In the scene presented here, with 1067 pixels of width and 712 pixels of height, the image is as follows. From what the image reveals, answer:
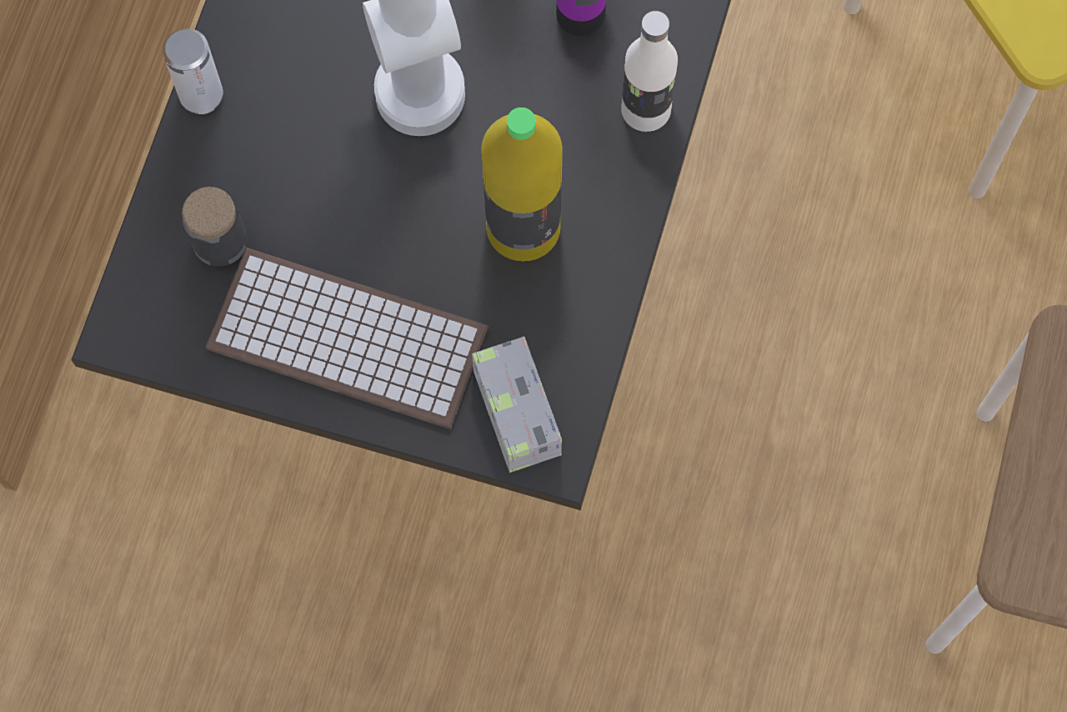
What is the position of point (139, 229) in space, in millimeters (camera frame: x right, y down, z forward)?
(-467, -150, 2641)

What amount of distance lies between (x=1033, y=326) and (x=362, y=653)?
1117mm

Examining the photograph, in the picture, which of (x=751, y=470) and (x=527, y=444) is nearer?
(x=527, y=444)

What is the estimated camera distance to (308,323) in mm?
2590

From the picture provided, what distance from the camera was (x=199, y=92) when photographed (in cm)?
262.2

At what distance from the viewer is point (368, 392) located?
2.564 m

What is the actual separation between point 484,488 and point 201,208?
104.9 cm

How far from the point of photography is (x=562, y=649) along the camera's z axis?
11.134 feet

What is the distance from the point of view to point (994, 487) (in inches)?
136.56

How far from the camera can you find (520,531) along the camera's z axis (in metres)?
3.450

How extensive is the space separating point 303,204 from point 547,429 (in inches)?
16.61

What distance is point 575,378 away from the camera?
258.3cm

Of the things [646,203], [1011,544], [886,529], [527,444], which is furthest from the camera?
[886,529]

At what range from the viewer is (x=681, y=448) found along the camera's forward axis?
3489 millimetres

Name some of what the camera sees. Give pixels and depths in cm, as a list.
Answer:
- bottle (522, 185): 240.4 cm

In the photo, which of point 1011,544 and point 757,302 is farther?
point 757,302

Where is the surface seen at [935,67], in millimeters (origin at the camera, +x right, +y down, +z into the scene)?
(665, -477, 3685)

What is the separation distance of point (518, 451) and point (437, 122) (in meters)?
0.429
